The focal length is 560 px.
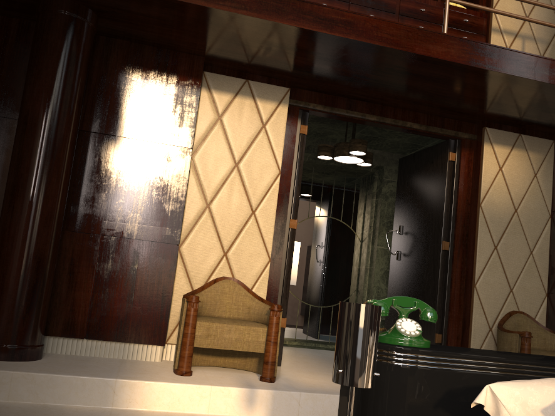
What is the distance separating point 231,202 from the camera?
3.60 meters

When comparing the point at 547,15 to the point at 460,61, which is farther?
the point at 547,15

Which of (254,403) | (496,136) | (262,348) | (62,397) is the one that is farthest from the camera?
(496,136)

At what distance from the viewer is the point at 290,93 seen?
3.93 m

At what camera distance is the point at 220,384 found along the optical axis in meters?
2.78

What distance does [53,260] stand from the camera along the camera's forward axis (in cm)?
298

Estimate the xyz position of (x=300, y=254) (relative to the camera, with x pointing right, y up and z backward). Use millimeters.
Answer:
(240, -469, -5647)

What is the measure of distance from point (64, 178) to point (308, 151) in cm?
286

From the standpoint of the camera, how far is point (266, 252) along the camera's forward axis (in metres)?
3.62

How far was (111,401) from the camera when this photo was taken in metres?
2.61

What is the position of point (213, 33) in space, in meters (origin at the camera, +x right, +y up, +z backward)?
(-0.37, 1.01, -3.25)

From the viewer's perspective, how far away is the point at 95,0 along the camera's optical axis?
3024 millimetres

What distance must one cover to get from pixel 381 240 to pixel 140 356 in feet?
9.66

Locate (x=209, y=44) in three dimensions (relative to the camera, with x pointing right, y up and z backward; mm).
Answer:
(-412, 993, -3396)

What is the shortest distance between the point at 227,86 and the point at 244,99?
0.46ft

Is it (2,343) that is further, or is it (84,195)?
(84,195)

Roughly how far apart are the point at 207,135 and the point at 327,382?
5.65 feet

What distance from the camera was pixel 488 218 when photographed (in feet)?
13.1

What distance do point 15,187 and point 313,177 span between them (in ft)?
11.0

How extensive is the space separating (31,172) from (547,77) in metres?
3.03

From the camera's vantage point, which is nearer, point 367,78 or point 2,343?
point 2,343

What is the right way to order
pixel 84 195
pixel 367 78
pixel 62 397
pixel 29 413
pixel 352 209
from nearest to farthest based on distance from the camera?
pixel 29 413, pixel 62 397, pixel 84 195, pixel 367 78, pixel 352 209

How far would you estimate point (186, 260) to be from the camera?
349cm
